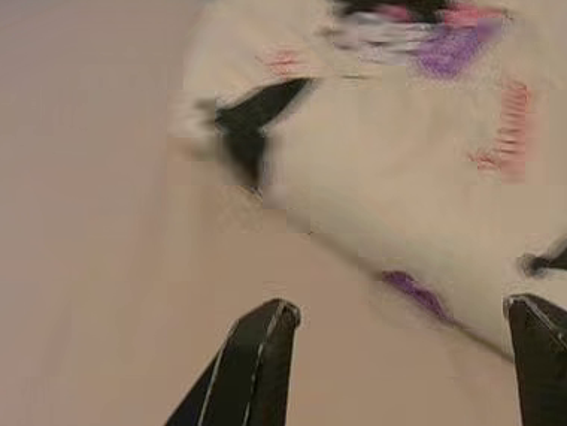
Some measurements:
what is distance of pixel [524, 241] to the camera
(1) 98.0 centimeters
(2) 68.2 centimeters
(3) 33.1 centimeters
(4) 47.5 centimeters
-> 4
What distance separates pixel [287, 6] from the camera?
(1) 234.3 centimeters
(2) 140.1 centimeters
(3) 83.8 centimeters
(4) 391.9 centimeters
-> 3
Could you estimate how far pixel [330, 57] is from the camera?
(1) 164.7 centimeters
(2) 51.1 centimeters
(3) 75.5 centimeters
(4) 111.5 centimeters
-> 3
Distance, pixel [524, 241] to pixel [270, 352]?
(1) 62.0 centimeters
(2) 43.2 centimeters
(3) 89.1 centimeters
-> 2
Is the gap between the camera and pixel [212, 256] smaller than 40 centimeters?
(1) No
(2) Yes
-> 1
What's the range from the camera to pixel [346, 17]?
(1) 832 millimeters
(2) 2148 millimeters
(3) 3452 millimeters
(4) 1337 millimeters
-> 1
